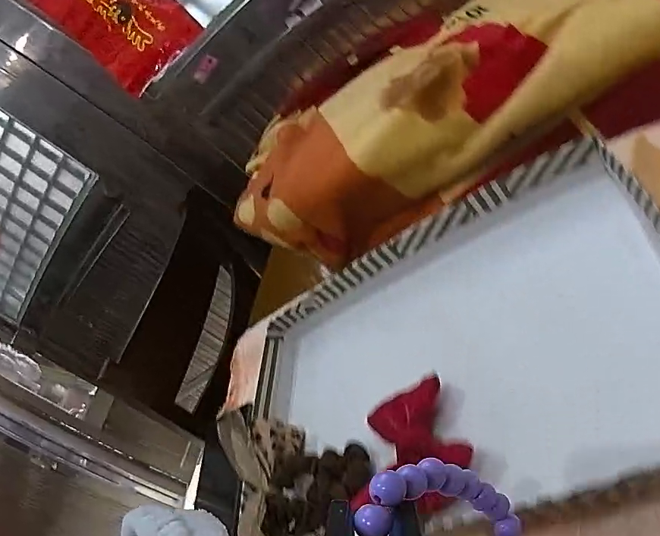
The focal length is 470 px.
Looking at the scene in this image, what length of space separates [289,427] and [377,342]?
0.101 meters

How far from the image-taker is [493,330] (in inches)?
11.31

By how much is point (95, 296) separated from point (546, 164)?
98.4 cm

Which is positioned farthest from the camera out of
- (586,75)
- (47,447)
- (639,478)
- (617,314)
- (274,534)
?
(47,447)

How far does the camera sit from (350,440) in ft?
1.045

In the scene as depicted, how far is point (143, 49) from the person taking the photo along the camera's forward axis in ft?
1.982

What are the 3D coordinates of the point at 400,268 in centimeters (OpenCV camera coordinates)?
(5.8, 0.0, 38.3)

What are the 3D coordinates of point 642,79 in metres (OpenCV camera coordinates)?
(0.218, -0.157, 0.270)

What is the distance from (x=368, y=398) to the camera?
1.089 ft

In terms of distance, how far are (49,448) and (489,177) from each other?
2076 mm

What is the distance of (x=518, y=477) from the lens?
212 mm

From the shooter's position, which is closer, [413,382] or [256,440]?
[413,382]

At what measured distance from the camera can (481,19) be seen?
39.6cm

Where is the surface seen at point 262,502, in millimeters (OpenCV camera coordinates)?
(-47, 153, 281)

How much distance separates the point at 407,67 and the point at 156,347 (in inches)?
17.01

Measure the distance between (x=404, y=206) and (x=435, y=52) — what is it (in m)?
0.159

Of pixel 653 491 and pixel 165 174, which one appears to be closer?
pixel 653 491

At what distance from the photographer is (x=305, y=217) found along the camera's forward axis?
419 millimetres

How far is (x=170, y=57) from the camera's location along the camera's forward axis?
61.4 centimetres

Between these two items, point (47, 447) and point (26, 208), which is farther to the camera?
point (47, 447)

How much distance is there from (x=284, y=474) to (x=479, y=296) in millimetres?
188

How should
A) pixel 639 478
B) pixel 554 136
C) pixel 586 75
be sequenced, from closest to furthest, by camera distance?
pixel 639 478
pixel 586 75
pixel 554 136

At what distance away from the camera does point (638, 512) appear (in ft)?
0.515
